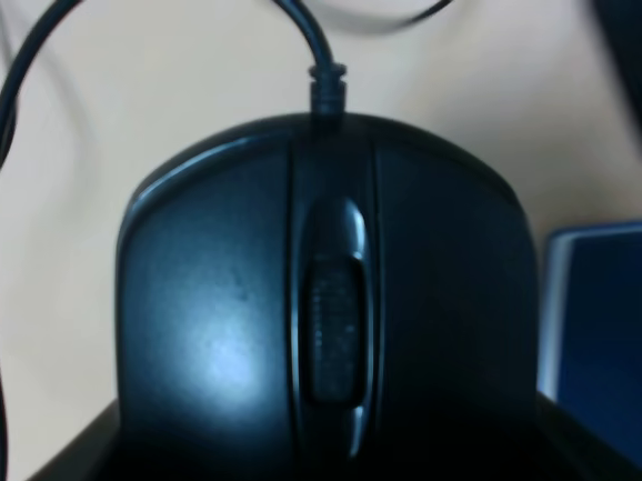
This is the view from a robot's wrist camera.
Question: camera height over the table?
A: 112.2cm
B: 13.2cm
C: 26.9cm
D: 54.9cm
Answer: C

